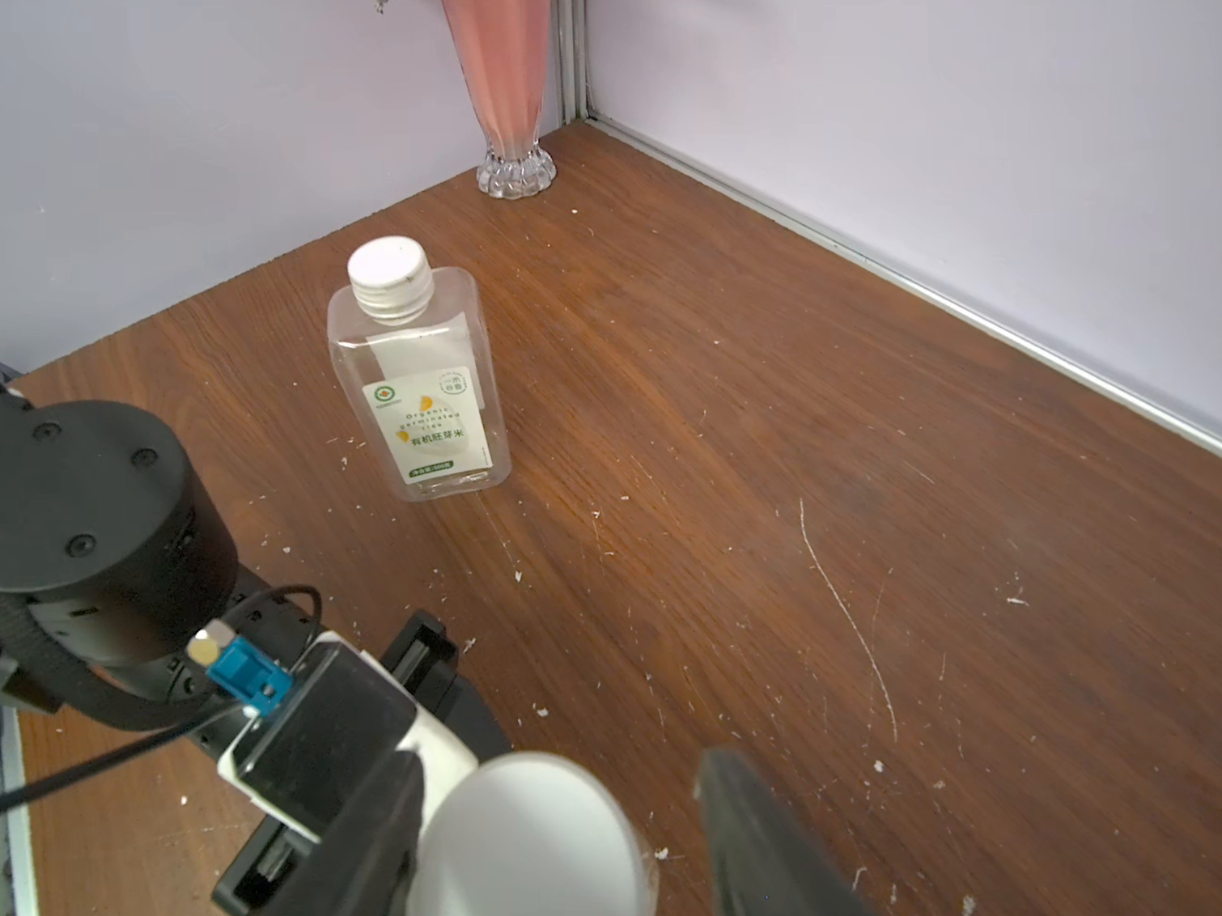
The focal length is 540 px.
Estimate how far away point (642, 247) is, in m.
0.552
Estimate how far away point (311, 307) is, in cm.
53.0
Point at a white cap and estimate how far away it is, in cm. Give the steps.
Position in the image: (391, 272)
Edge pixels: (378, 239), (405, 320)
Apparent size = √((405 − 378)² + (320 − 239)²) = 85 px
Actual size ≈ 4.2 cm
Depth = focal length × actual size / apparent size = 540 × 4.2 / 85 = 26.7 cm
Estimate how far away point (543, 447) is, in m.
0.409
